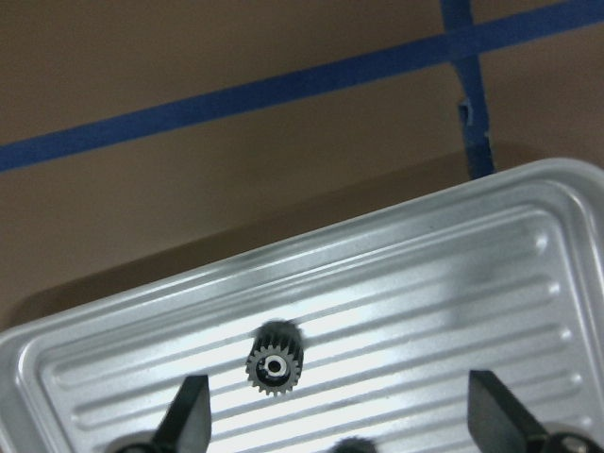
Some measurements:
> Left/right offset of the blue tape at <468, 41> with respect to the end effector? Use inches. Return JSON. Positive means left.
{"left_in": -1.8}
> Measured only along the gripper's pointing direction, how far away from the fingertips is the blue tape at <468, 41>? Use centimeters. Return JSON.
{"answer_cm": 0.9}
